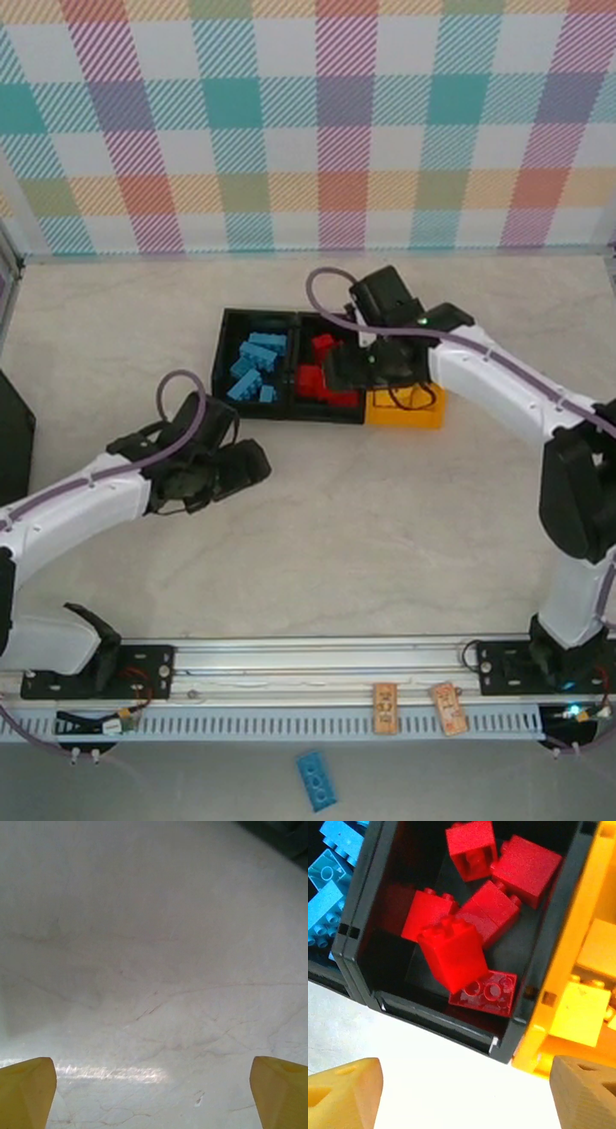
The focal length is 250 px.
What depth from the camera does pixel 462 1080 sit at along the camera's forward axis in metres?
0.221

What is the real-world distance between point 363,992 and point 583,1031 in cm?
15.4

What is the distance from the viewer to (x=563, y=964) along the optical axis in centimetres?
12.8

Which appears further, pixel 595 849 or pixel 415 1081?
pixel 415 1081

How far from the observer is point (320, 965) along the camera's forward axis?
0.666ft

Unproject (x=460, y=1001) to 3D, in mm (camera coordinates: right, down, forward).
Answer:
(-1, 20, 194)

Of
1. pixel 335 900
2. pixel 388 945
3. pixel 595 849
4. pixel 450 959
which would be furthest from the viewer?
pixel 335 900

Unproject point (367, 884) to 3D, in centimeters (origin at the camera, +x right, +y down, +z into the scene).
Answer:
(-5.8, -5.6, 15.5)

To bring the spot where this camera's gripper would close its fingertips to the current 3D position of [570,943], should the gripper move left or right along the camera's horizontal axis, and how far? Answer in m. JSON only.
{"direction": "right", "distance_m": 0.054}

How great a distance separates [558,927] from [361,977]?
4.98 inches

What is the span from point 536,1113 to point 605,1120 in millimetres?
170

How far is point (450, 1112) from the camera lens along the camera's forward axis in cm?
22.3

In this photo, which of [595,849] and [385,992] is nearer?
[595,849]

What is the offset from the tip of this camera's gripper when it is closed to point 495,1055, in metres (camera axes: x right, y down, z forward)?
(0.022, 0.020, 0.080)

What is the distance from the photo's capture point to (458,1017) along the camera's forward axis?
0.180 meters

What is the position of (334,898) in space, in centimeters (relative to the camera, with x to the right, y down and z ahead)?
(-10.9, -6.5, 21.2)

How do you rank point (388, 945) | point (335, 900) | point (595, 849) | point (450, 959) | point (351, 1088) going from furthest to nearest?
point (335, 900) → point (388, 945) → point (450, 959) → point (595, 849) → point (351, 1088)

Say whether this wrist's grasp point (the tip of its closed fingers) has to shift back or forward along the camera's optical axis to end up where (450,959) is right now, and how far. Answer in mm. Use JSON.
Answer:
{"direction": "forward", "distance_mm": 70}

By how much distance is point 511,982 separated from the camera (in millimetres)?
186

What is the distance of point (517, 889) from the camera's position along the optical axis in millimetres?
183

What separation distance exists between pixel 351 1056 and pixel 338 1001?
56 millimetres

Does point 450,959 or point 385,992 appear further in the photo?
point 385,992

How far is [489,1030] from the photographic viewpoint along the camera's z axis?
173 millimetres

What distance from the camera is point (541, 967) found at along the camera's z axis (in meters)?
0.131

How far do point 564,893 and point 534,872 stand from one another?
54mm

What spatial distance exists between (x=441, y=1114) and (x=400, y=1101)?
40mm

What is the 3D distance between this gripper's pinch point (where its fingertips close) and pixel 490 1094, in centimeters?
14.2
